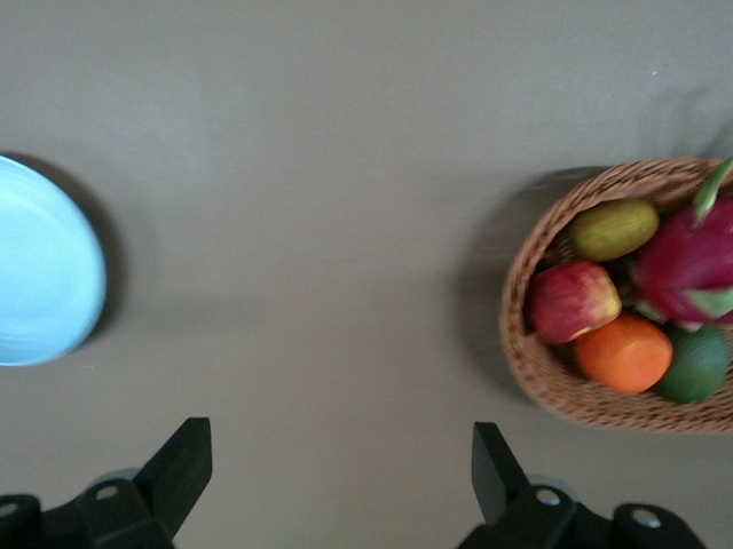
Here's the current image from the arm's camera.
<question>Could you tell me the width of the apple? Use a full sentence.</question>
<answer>Edge to edge, the apple spans 7.1 cm.</answer>
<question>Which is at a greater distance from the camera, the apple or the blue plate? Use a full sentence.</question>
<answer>Checking the apple against the blue plate, the farther from the camera turns out to be the blue plate.</answer>
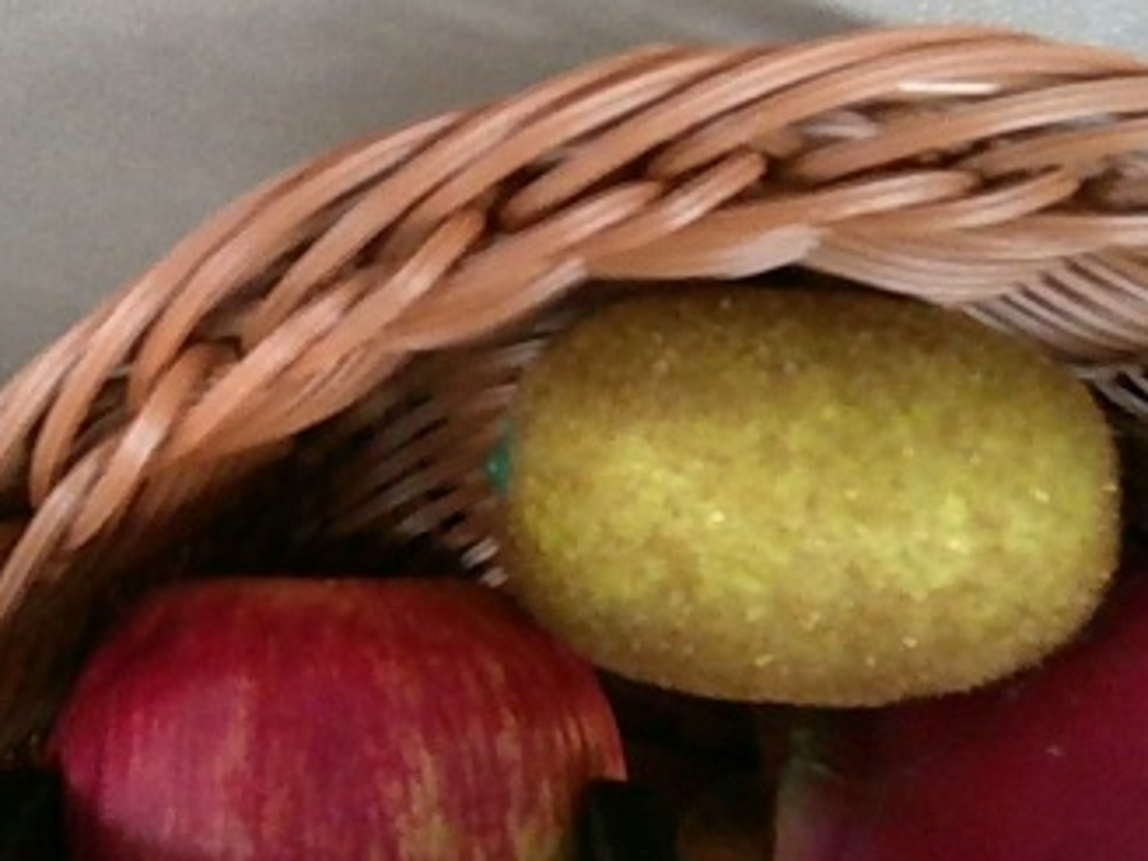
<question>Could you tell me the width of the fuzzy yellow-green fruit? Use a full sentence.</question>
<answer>Edge to edge, the fuzzy yellow-green fruit spans 4.3 cm.</answer>
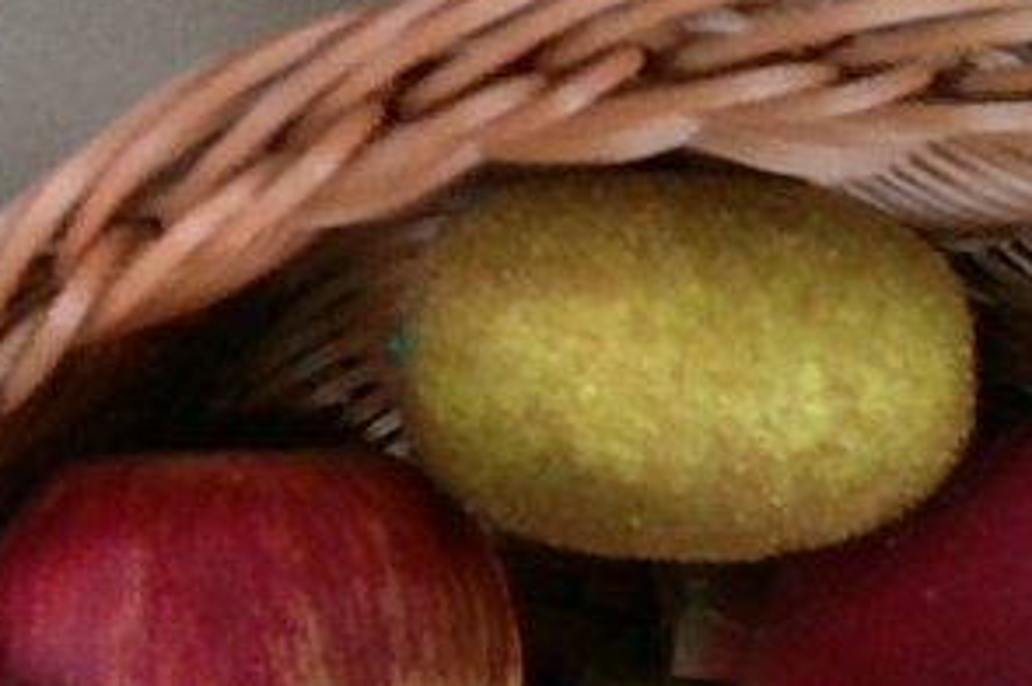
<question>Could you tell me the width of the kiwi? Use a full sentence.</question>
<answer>Edge to edge, the kiwi spans 4.4 cm.</answer>
